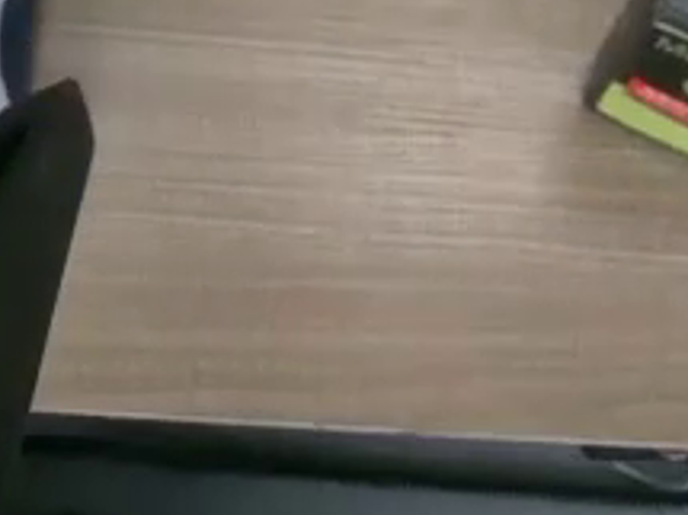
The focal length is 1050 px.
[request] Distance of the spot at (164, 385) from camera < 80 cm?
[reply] Yes.
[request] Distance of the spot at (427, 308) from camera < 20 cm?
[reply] No.
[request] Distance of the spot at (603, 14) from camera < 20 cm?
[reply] No.
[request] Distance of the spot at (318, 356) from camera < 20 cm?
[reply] No.
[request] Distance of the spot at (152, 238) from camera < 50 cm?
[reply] Yes.
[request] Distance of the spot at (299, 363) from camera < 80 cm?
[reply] Yes.
